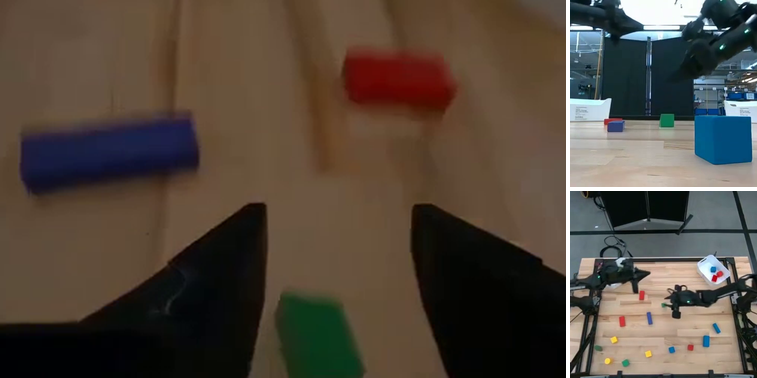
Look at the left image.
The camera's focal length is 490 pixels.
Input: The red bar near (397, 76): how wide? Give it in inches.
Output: around 1.4 in
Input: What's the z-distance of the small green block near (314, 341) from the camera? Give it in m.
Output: around 0.176 m
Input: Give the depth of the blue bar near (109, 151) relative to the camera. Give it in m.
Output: around 0.216 m
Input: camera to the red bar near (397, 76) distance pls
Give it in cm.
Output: around 27.3 cm
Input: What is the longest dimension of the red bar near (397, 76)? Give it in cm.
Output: around 6.6 cm
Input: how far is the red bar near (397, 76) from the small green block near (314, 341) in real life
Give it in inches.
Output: around 6.1 in
